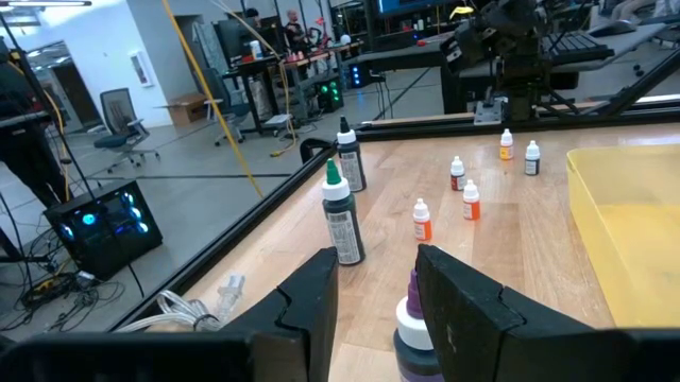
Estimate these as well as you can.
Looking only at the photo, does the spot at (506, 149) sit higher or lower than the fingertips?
The spot at (506, 149) is higher in the photo.
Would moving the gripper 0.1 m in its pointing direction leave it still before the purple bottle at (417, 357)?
no
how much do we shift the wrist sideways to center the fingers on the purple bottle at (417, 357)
That's 3.6 cm to the right.
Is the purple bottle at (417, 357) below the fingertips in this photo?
Yes.
